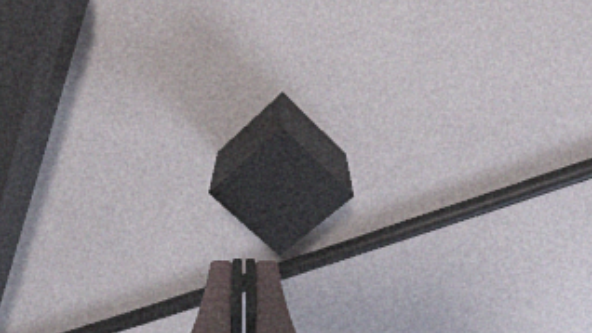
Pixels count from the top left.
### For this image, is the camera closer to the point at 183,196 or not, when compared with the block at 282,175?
No

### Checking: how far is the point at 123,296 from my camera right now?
230 millimeters

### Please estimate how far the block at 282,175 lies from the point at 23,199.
82 millimeters

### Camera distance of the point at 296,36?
192 millimeters

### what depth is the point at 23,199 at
200 millimeters

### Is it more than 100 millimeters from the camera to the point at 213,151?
Yes

